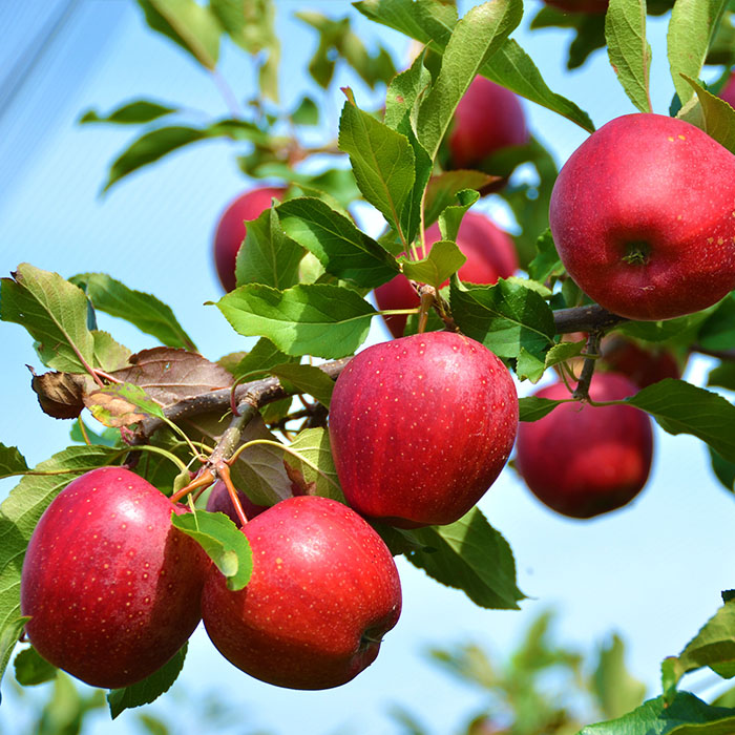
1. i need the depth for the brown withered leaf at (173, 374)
0.596 m.
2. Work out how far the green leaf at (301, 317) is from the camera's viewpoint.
0.545 m.
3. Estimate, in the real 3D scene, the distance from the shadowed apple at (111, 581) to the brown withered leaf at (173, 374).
0.126 m.
